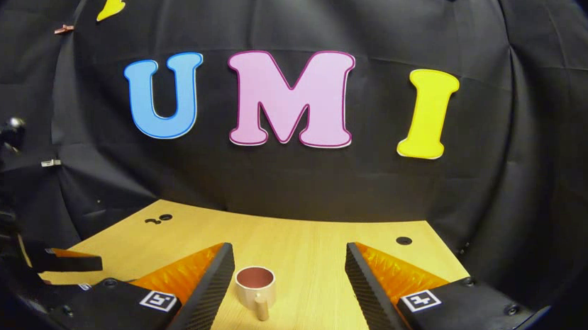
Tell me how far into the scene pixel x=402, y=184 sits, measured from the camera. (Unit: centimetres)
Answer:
It's about 69.3 centimetres away.
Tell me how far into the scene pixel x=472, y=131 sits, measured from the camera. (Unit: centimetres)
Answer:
It's about 58.8 centimetres away.
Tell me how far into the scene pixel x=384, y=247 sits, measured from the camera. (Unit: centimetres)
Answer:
It's about 60.7 centimetres away.
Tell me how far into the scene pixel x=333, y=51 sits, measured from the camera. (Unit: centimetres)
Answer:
It's about 57.1 centimetres away.
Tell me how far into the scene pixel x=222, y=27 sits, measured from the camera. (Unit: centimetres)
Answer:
It's about 56.9 centimetres away.
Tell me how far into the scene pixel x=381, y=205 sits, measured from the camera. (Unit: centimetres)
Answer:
It's about 73.6 centimetres away.
